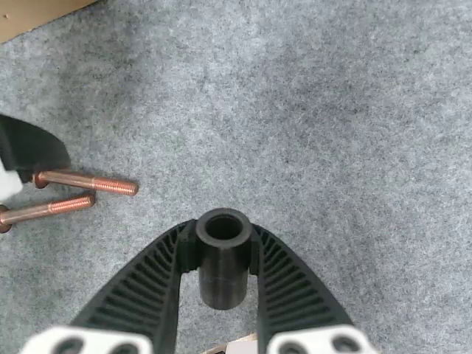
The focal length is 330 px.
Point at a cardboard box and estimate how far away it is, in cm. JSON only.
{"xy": [20, 15], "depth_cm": 22.0}
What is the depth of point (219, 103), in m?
0.234
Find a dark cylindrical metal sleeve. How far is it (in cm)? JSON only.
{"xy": [223, 230], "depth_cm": 12.8}
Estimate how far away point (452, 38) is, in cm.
22.5
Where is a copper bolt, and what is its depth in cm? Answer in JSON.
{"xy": [10, 214], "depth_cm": 23.3}
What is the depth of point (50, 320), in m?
0.245
